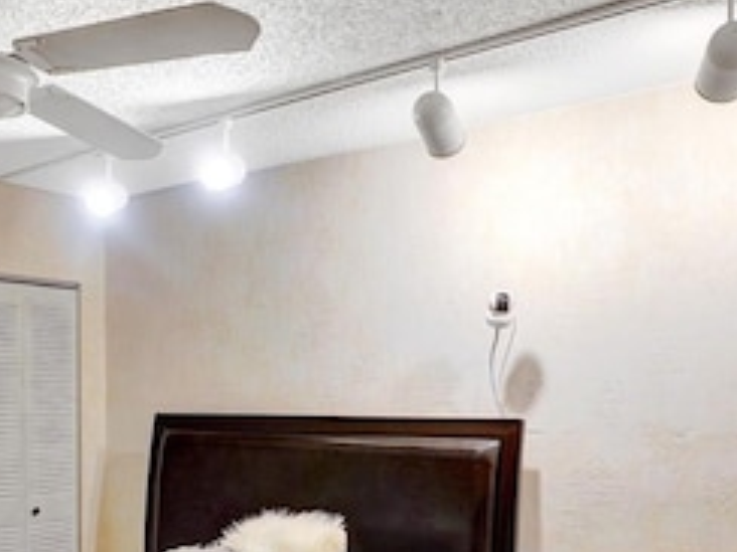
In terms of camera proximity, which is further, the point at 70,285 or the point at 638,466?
the point at 70,285

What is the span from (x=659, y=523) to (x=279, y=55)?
5.97ft

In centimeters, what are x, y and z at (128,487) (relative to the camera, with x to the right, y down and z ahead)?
(-117, 103, 403)

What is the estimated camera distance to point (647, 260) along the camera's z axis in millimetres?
2841

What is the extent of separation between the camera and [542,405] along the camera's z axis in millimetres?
2967

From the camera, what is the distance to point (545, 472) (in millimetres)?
2924

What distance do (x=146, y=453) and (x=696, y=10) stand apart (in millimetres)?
2913

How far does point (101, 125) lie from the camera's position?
6.72ft

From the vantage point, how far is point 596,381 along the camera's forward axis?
2886mm

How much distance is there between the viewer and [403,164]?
338 cm

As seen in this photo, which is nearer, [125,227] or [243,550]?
[243,550]

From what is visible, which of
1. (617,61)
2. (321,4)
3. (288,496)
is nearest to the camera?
(321,4)

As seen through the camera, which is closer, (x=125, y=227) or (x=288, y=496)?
(x=288, y=496)

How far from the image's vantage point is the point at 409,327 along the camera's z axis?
3.28m

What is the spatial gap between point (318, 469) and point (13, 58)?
2.00 metres

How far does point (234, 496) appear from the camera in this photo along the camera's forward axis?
11.2 feet

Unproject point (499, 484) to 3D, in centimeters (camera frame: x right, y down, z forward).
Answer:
(43, 71, 289)

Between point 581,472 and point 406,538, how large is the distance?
63cm

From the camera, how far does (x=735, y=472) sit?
8.59ft

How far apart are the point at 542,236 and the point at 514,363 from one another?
442mm

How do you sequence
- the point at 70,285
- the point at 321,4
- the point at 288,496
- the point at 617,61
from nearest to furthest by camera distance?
the point at 321,4
the point at 617,61
the point at 288,496
the point at 70,285

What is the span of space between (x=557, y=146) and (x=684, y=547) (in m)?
1.36

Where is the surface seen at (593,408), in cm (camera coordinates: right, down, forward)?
(72, 45, 288)
